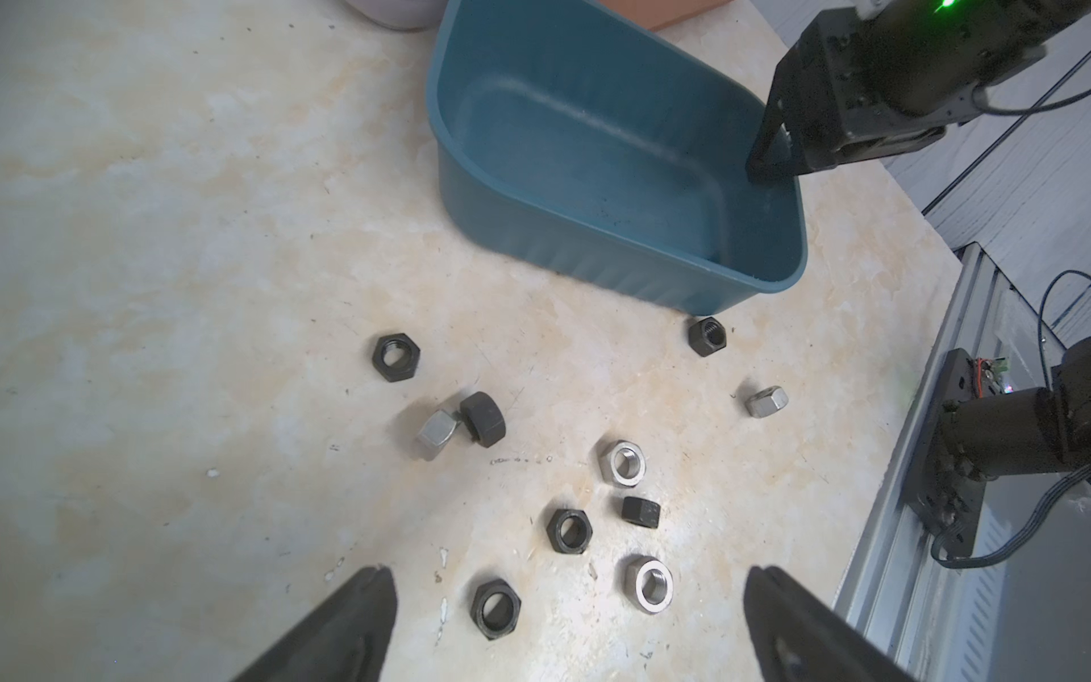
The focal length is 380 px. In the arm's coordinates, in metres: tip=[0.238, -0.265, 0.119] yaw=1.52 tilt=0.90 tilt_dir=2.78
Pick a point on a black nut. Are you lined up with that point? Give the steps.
Black nut: pixel (495, 599)
Spot straight below the gripper: (481, 547)
Error right in the picture ≈ 0.008 m
Error up in the picture ≈ -0.021 m
Picture right, in the arm's axes = (cos(yaw), sin(yaw)) = (cos(1.52), sin(1.52)) = (0.051, 0.999)
Picture up, in the arm's axes = (-sin(yaw), cos(yaw)) = (-0.999, 0.051)
Move = error right × picture right + error up × picture up = 0.008 × (0.051, 0.999) + (-0.021) × (-0.999, 0.051) = (0.021, 0.007) m
New position = tip + move = (0.238, -0.265) + (0.021, 0.007) = (0.259, -0.258) m
Length of the move = √(0.021² + 0.007²) = 0.022 m
Lined up (within 0.02 m)? 0.022 ≥ 0.02, so no
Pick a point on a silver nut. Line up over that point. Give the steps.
Silver nut: pixel (647, 583)
Spot straight below the gripper: (481, 547)
Error right in the picture ≈ 0.091 m
Error up in the picture ≈ -0.018 m
Picture right, in the arm's axes = (cos(yaw), sin(yaw)) = (cos(1.52), sin(1.52)) = (0.051, 0.999)
Picture up, in the arm's axes = (-sin(yaw), cos(yaw)) = (-0.999, 0.051)
Move = error right × picture right + error up × picture up = 0.091 × (0.051, 0.999) + (-0.018) × (-0.999, 0.051) = (0.023, 0.090) m
New position = tip + move = (0.238, -0.265) + (0.023, 0.090) = (0.261, -0.175) m
Length of the move = √(0.023² + 0.090²) = 0.093 m
Lined up already (within 0.02 m)? 0.093 ≥ 0.02, so no
